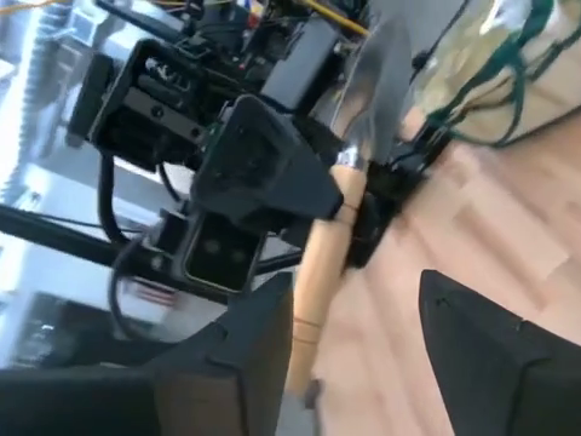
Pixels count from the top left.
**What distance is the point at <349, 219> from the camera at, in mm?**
160

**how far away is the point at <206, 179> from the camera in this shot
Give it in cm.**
19.0

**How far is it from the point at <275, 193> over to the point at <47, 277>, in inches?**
207.8

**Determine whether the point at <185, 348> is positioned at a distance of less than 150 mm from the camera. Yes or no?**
yes

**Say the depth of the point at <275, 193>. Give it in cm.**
17.2

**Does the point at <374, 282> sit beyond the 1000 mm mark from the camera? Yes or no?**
no

